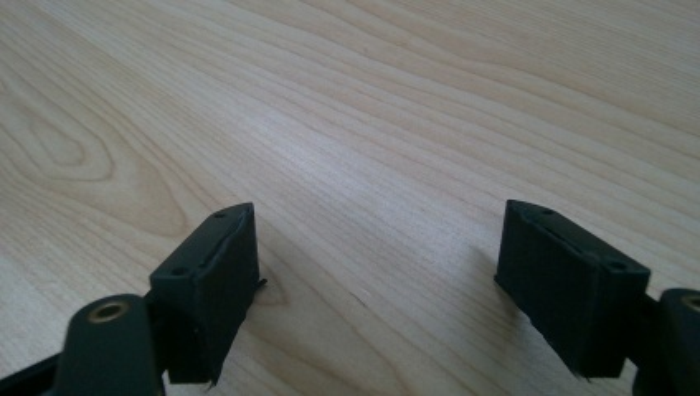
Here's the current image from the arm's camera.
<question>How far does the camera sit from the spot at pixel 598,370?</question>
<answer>6.4 centimeters</answer>
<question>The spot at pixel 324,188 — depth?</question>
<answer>12.0 centimeters</answer>
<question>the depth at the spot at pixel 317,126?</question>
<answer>13.4 centimeters</answer>
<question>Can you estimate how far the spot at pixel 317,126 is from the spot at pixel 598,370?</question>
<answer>10.7 centimeters</answer>
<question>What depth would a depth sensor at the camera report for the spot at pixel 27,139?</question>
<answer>13.1 centimeters</answer>
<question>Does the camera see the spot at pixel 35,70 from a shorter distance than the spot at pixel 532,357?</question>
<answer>no</answer>
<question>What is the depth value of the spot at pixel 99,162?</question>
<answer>12.6 centimeters</answer>
